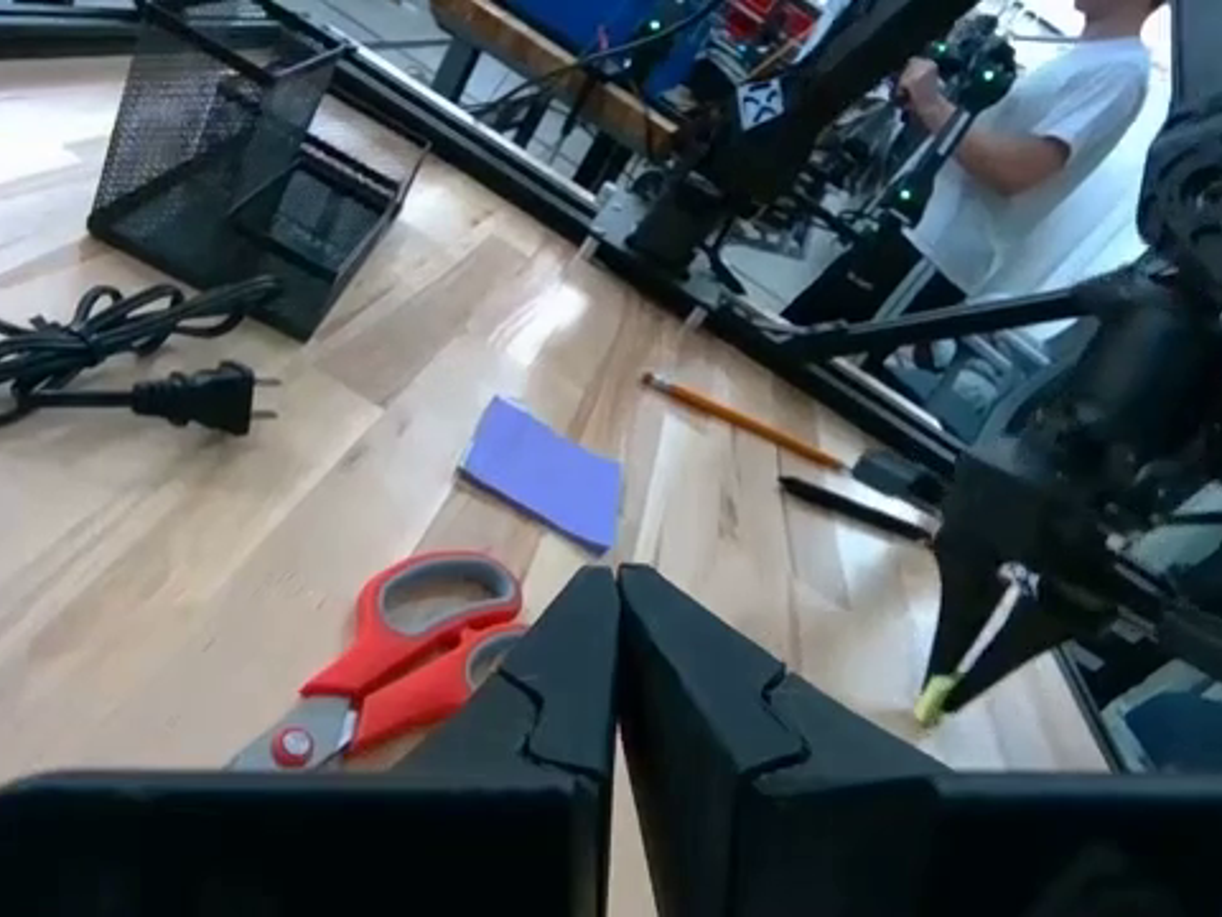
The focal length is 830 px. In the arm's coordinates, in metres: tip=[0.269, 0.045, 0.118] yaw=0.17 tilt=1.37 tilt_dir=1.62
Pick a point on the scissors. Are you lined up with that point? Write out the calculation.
Scissors: pixel (400, 655)
Spot straight below the gripper: below the picture
Gap right in the picture ≈ 0.005 m
Gap up in the picture ≈ 0.098 m
Picture right, in the arm's axes = (cos(yaw), sin(yaw)) = (cos(0.17), sin(0.17)) = (0.986, 0.169)
Picture up, in the arm's axes = (-sin(yaw), cos(yaw)) = (-0.169, 0.986)
Move = gap right · picture right + gap up · picture up = 0.005 · (0.986, 0.169) + 0.098 · (-0.169, 0.986) = (-0.012, 0.097) m
New position = tip + move = (0.269, 0.045) + (-0.012, 0.097) = (0.257, 0.142) m
Distance to move = √((-0.012)² + 0.097²) = 0.098 m
Lined up (within 0.02 m)? 0.098 ≥ 0.02, so no
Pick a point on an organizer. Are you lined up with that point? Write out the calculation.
Organizer: pixel (243, 174)
Spot straight below the gripper: below the picture
Gap right in the picture ≈ -0.123 m
Gap up in the picture ≈ 0.301 m
Picture right, in the arm's axes = (cos(yaw), sin(yaw)) = (cos(0.17), sin(0.17)) = (0.986, 0.169)
Picture up, in the arm's axes = (-sin(yaw), cos(yaw)) = (-0.169, 0.986)
Move = gap right · picture right + gap up · picture up = -0.123 · (0.986, 0.169) + 0.301 · (-0.169, 0.986) = (-0.172, 0.276) m
New position = tip + move = (0.269, 0.045) + (-0.172, 0.276) = (0.097, 0.321) m
Distance to move = √((-0.172)² + 0.276²) = 0.325 m
Lined up (within 0.02 m)? 0.325 ≥ 0.02, so no
